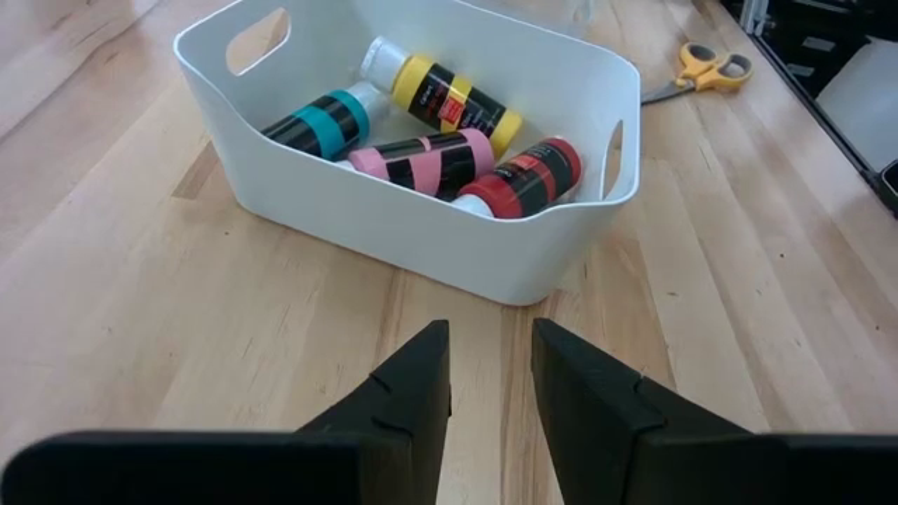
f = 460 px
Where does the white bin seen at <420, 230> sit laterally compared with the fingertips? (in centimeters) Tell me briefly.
It's 2.5 centimetres to the left.

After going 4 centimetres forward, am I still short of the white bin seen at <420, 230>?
yes

